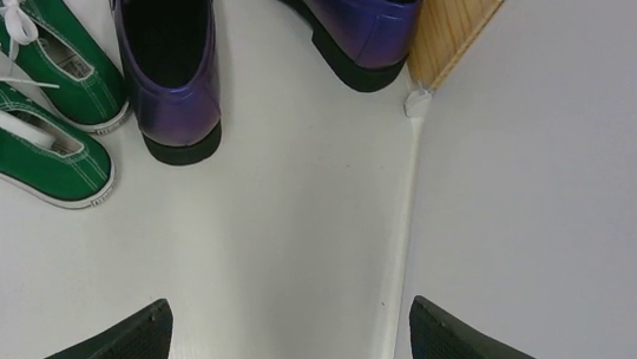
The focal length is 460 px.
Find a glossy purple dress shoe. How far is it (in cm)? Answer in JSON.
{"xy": [161, 2], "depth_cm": 38.8}
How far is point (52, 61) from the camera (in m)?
0.37
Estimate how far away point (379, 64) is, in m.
0.44
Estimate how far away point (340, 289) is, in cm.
43.0
